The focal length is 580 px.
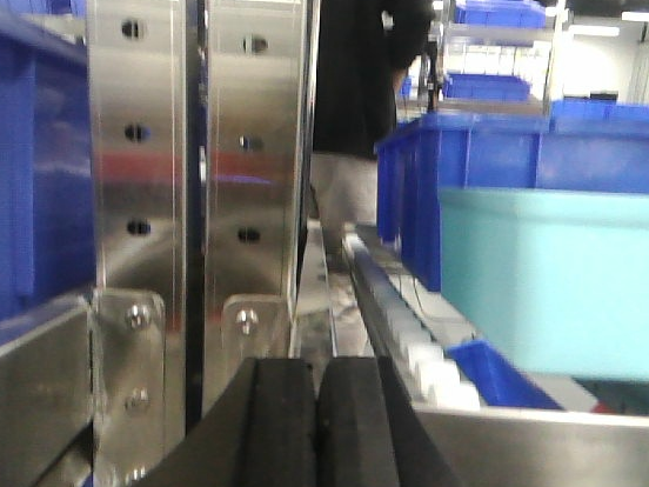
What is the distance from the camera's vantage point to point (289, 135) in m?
0.298

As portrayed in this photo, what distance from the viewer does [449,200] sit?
0.512 metres

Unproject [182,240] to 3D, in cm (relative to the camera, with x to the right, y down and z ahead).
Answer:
(-7.5, -0.2, 30.4)

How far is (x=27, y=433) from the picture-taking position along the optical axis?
10.63 inches

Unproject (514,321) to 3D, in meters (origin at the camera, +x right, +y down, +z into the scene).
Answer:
(0.124, 0.051, 0.386)

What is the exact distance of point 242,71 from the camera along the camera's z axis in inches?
11.47

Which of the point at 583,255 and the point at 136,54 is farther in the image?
the point at 583,255

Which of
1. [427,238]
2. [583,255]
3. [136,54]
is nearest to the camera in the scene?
[136,54]

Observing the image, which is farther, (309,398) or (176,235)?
(176,235)

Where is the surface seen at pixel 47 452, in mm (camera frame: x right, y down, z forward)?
(-137, 103, 289)

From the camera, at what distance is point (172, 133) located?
11.33 inches

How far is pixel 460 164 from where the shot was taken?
560 millimetres

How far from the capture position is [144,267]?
0.308 metres

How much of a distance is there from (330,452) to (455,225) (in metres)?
0.442

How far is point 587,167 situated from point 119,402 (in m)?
0.447

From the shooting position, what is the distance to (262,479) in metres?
0.079

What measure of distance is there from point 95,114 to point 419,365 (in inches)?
8.88

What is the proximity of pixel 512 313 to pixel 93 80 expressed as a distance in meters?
0.288

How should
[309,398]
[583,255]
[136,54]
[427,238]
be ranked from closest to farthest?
[309,398] < [136,54] < [583,255] < [427,238]

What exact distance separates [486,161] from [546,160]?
53mm

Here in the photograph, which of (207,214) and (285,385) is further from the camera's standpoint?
(207,214)

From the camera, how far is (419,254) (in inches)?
24.98

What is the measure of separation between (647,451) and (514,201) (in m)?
0.160
